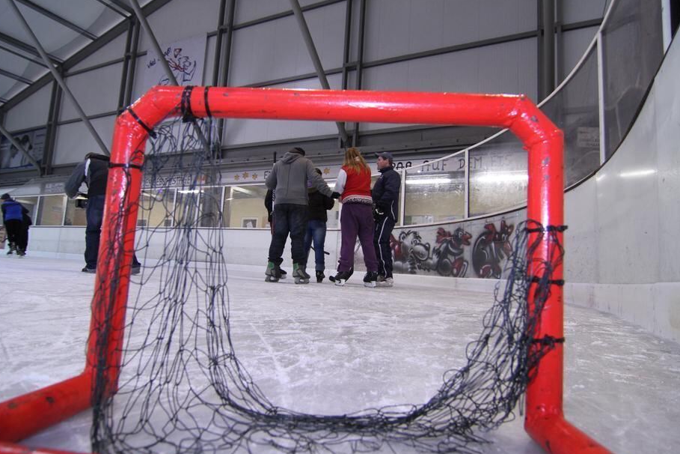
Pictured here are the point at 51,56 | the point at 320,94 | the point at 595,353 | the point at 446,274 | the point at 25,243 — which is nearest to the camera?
the point at 320,94

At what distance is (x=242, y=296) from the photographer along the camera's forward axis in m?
2.78

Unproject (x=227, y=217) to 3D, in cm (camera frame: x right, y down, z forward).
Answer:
(-269, -23, 944)

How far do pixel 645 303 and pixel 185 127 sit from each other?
2397 mm

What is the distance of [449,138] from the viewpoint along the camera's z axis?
8408mm

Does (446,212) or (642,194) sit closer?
(642,194)

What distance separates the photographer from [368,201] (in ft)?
14.0

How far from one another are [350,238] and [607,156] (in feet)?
7.76

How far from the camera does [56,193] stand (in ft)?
43.1

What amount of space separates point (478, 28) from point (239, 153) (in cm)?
682

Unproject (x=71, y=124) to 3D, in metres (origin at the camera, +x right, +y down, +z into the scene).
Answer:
(-9.73, -3.70, 14.28)

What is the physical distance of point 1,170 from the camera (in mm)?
16178

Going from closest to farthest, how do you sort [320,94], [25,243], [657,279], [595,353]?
1. [320,94]
2. [595,353]
3. [657,279]
4. [25,243]

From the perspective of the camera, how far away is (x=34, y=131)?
15.2m

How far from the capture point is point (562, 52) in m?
7.84

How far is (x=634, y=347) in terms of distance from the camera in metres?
1.65

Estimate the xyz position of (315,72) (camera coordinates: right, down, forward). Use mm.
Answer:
(-631, -3954, 10079)

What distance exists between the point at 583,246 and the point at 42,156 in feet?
57.8

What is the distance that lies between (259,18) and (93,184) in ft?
28.3

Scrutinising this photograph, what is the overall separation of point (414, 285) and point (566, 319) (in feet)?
10.9

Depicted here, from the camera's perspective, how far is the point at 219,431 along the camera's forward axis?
763 millimetres

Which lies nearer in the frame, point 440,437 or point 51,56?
point 440,437

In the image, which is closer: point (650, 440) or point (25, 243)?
point (650, 440)
